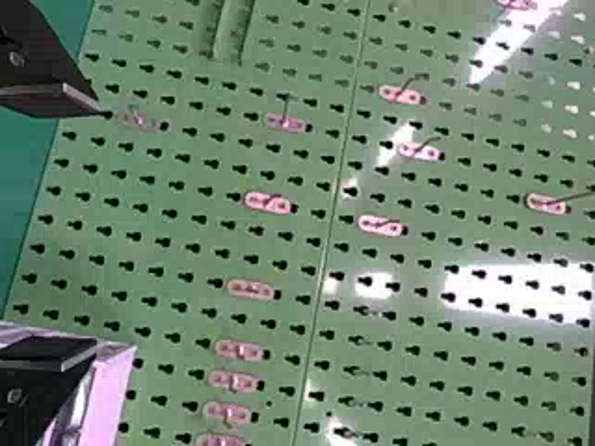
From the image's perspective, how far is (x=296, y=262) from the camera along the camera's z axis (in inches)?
27.05

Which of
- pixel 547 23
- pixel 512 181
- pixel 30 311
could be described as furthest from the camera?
pixel 547 23

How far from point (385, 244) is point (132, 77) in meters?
0.538

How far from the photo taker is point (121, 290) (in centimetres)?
64.3

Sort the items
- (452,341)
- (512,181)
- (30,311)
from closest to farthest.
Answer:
(30,311) < (452,341) < (512,181)

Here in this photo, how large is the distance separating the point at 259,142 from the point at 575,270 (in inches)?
24.24

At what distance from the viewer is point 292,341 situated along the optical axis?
0.668 meters

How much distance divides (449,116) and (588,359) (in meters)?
0.496

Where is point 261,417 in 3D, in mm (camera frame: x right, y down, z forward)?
(-59, 315, 643)

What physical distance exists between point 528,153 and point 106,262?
783 mm

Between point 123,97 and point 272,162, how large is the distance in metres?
0.288

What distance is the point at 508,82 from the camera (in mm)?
788

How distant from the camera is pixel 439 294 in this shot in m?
0.711

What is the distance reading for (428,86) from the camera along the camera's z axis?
766 mm

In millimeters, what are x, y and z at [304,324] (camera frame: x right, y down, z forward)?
(10, 170, 673)

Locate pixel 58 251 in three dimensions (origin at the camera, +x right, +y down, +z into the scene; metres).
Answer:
(-0.396, 0.048, 0.640)

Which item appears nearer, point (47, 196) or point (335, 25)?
point (47, 196)

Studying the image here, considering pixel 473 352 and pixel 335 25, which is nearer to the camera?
pixel 473 352

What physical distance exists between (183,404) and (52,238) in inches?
13.82

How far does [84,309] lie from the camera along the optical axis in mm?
632

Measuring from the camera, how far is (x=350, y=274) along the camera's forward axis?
2.284ft

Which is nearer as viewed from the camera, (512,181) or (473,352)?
(473,352)

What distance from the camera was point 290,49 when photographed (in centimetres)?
75.6
